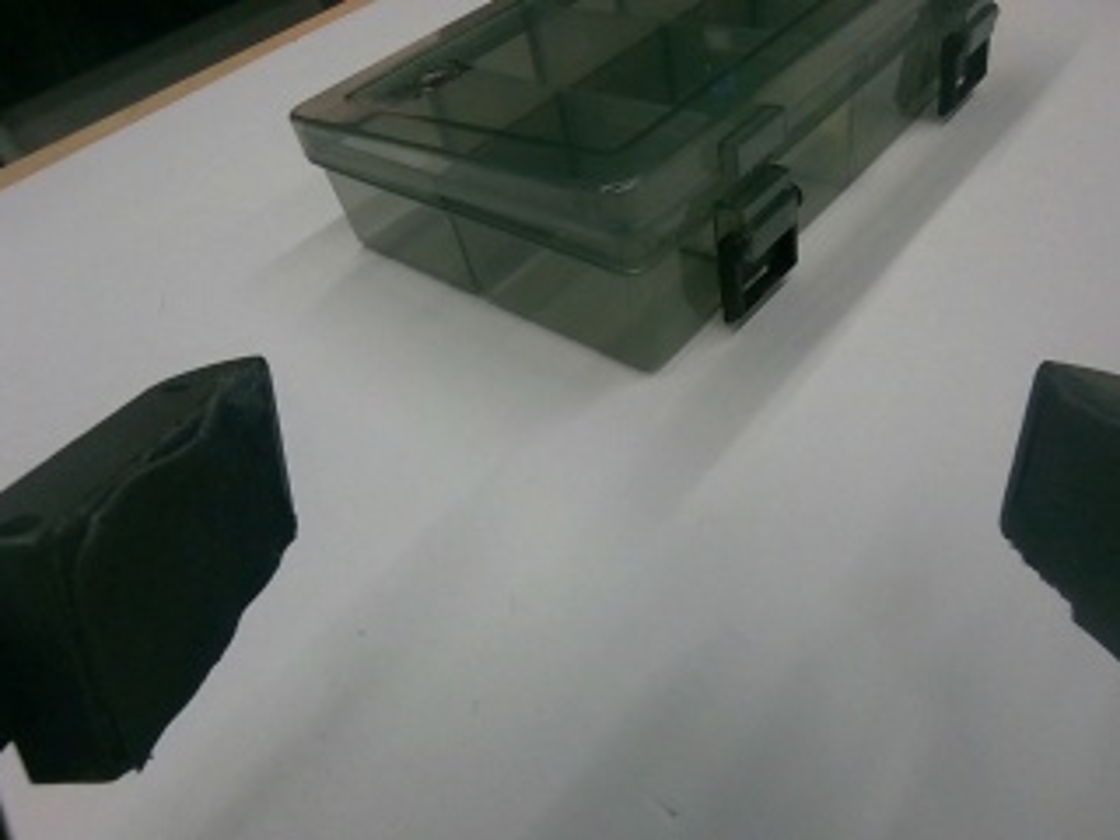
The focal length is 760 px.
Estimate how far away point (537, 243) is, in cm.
17.5
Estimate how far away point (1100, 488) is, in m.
0.076
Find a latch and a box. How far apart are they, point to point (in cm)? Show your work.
Latch: pixel (757, 204), depth ≈ 17.4 cm
Box: pixel (589, 155), depth ≈ 16.2 cm
Offset in the image plane ≈ 3.9 cm
Depth offset = 17.4 - 16.2 = 1.2 cm
Straight-line distance = √(offset in the image plane² + depth offset²) = √(3.9² + 1.2²) = 4.1 cm
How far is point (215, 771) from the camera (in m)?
0.135
